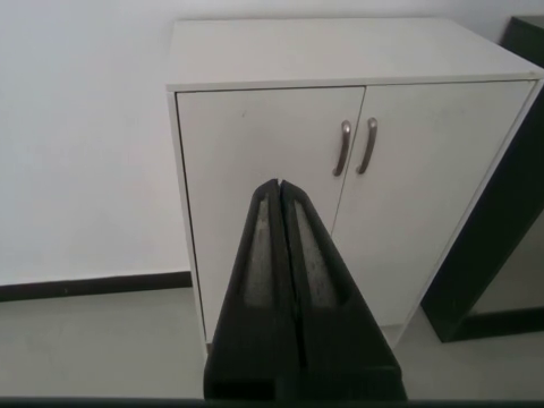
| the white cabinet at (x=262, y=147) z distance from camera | 0.529 metres |
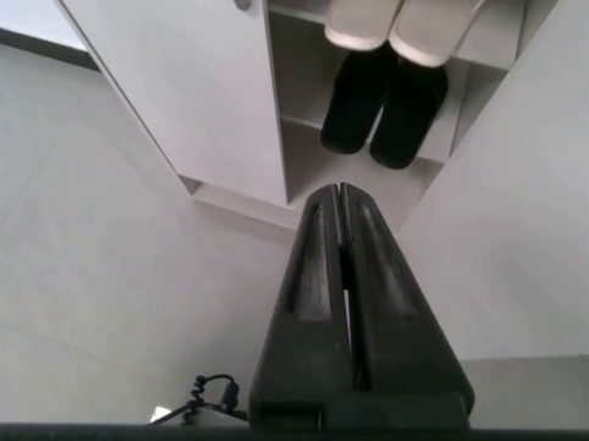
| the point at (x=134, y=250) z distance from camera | 1.038 metres |
